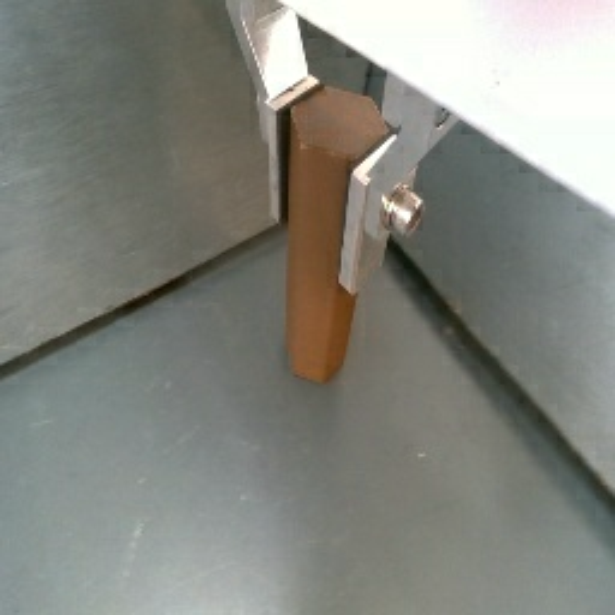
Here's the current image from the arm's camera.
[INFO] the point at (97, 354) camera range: 0.20 m
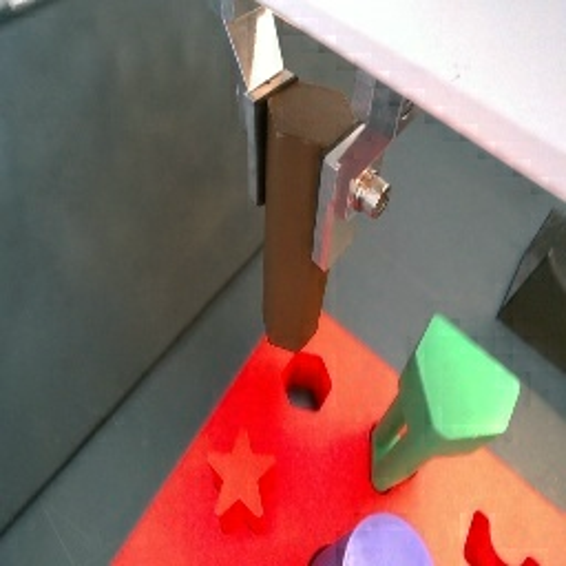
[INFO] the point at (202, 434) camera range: 0.23 m
